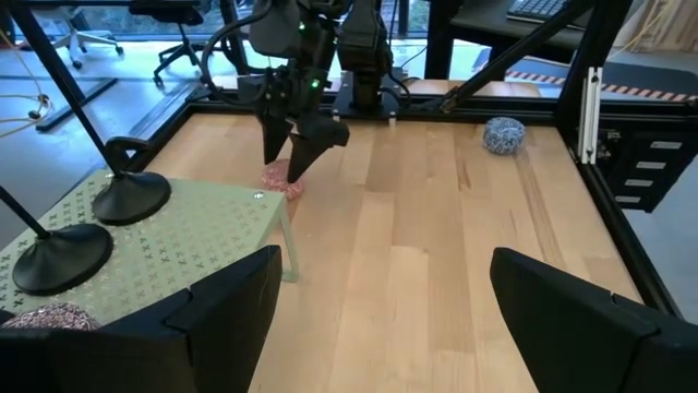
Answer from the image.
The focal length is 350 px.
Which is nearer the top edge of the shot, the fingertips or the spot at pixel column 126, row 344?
the fingertips
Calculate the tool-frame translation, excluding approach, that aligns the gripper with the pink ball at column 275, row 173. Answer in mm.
left: 125; down: 85
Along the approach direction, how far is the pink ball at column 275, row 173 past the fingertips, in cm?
40.5
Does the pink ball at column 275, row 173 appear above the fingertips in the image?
yes
